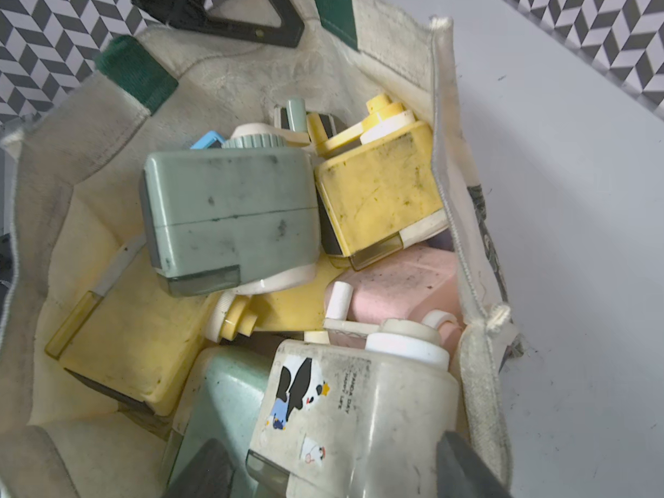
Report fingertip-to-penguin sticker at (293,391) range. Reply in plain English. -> I'd put it at 0.057 m.
